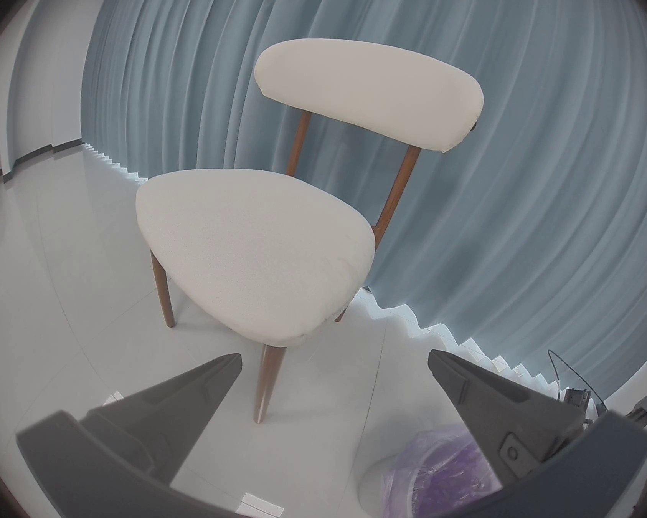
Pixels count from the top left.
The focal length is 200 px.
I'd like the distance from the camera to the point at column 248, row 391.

~45.1 cm

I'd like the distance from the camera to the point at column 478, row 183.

~47.5 cm

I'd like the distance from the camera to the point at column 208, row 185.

~30.7 cm

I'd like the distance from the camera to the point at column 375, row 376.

~58.4 cm

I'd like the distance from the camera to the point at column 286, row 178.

~43.6 cm

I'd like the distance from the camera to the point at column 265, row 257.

~21.6 cm

